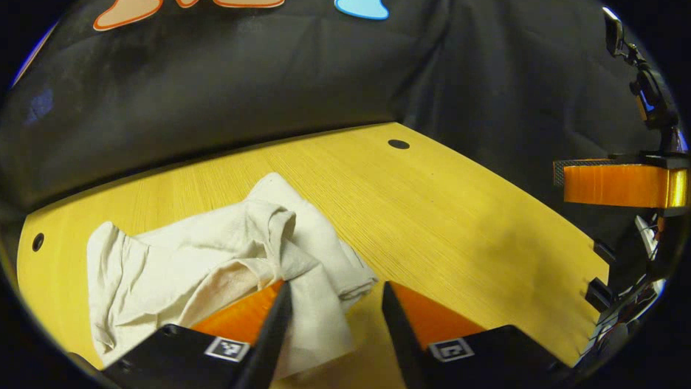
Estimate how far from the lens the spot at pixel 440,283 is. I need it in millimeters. I'd say 220 mm.
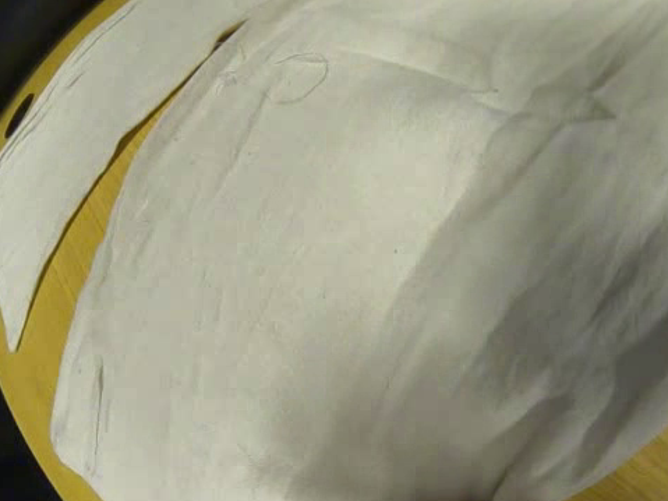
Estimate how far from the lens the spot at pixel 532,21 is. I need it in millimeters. I'd say 140 mm.
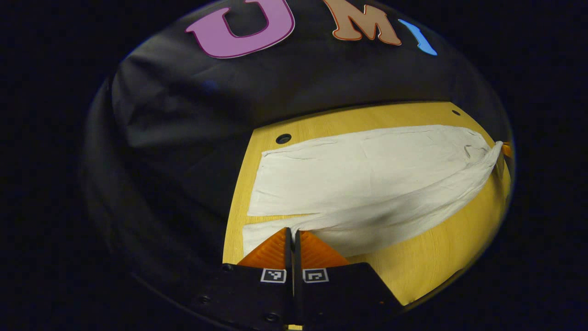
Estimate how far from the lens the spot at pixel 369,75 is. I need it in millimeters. I'd say 284 mm.
